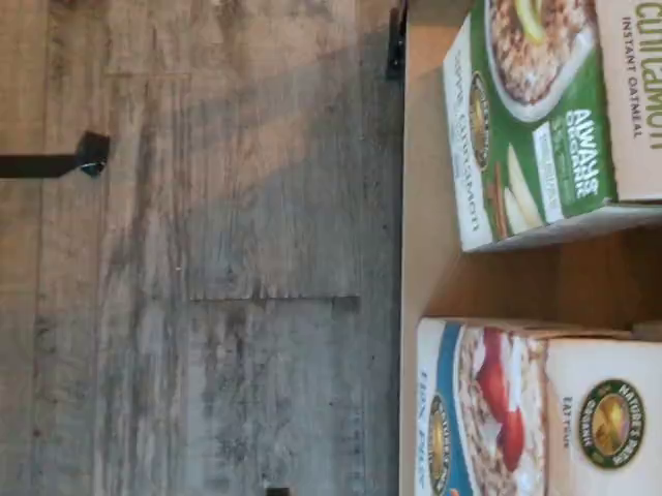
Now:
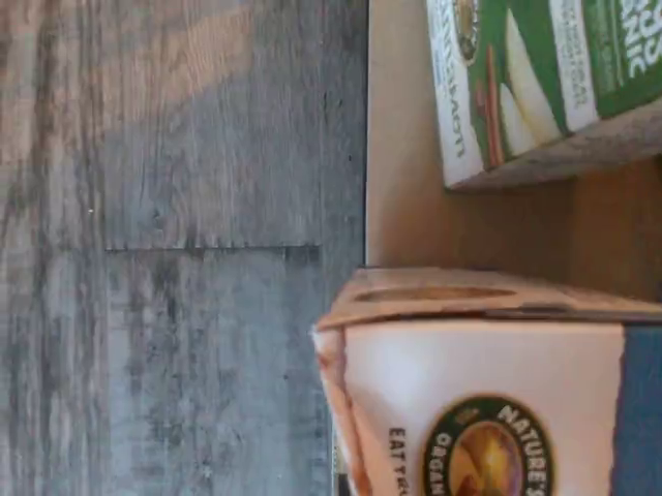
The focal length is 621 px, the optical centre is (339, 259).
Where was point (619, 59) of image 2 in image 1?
[572, 187]
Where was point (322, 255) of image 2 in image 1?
[361, 304]
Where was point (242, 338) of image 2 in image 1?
[296, 371]
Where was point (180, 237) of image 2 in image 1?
[248, 289]
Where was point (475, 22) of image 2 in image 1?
[486, 144]
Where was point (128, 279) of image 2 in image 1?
[206, 323]
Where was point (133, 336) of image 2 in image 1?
[208, 369]
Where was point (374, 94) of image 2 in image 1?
[409, 183]
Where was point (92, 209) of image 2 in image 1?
[179, 267]
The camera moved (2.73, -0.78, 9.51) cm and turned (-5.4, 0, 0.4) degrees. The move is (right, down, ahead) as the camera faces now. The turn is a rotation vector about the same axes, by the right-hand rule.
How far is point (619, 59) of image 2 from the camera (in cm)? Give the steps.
In image 1: (572, 187)
Lens distortion: small
Corrected for the turn = (572, 187) rotated by (5.4, 0, -0.4) degrees = (575, 125)
Shift in y = 125 - 59 = 66 px
Pixels from centre = 125 - 259 = -134 px
Depth = (focal length · move down - pixels from centre · move ahead) / shift = (621 · (-0.78) - (-134) · 9.51) / 66 = (-484.38 - (-1274.34)) / 66 = 789.96 / 66 = 12.0 cm
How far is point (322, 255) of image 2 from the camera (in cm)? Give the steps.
In image 1: (361, 304)
Lens distortion: small
Corrected for the turn = (361, 304) rotated by (5.4, 0, -0.4) degrees = (361, 245)
Shift in x = 361 - 322 = 39 px
Pixels from centre = 361 - 339 = 22 px
Depth = (focal length · move right - pixels from centre · move ahead) / shift = (621 · 2.73 - 22 · 9.51) / 39 = (1695.33 - 209.22) / 39 = 1486.11 / 39 = 38.1 cm
